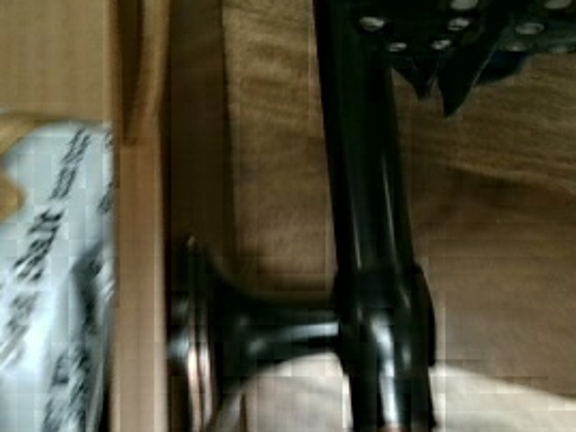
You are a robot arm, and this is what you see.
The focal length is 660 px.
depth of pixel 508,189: 24.3 centimeters
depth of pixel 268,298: 17.7 centimeters
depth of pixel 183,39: 19.8 centimeters
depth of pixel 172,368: 15.0 centimeters
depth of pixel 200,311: 15.9 centimeters
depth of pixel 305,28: 27.0 centimeters
